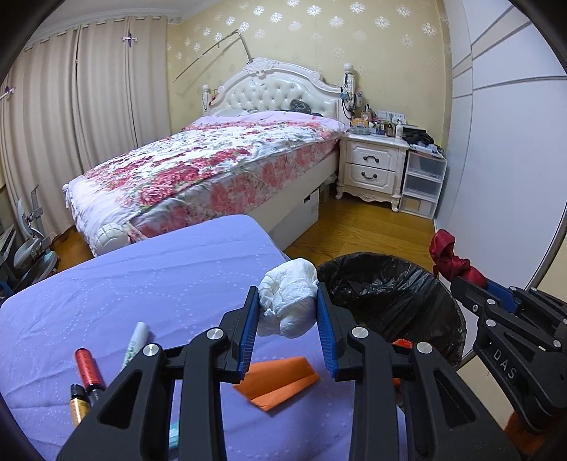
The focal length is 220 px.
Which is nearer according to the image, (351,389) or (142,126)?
(351,389)

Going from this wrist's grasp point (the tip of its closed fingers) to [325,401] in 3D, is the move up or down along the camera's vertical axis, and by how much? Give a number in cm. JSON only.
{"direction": "down", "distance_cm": 8.6}

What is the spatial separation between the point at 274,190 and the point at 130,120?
2470 mm

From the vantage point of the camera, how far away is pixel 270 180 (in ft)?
2.944

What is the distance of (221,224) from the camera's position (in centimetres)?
34.5

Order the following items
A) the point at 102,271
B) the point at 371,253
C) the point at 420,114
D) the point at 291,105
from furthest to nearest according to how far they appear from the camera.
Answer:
the point at 291,105
the point at 420,114
the point at 371,253
the point at 102,271

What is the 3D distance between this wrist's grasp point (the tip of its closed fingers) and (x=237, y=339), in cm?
6.1

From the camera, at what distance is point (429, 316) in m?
0.297

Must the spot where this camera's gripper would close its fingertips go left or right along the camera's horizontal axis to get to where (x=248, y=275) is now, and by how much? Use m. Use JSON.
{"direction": "left", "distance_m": 0.043}

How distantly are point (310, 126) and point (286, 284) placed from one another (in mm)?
1388

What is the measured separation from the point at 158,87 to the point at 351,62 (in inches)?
96.05

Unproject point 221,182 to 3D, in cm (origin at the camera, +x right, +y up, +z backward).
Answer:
(-20.6, 17.8, -65.5)

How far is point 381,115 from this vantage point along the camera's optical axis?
1.565 m

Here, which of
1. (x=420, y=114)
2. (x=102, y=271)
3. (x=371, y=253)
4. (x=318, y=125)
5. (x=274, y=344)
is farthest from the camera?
(x=420, y=114)

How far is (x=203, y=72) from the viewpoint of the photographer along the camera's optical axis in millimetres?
2104

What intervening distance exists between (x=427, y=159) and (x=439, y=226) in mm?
507

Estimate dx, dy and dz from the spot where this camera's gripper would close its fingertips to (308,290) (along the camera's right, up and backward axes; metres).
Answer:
(0.011, 0.009, 0.028)

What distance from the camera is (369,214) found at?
1572 millimetres

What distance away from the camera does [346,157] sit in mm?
1551

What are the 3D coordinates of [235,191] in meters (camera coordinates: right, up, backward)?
(-0.175, 0.161, -0.725)

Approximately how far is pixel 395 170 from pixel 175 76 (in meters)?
3.015

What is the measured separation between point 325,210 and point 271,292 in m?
1.586

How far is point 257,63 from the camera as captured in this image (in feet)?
5.611

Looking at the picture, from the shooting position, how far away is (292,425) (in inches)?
4.48

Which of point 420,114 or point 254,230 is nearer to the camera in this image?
point 254,230

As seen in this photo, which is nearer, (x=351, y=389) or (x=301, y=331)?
(x=301, y=331)

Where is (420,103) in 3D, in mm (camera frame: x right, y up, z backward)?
(1155, 1164, -1337)
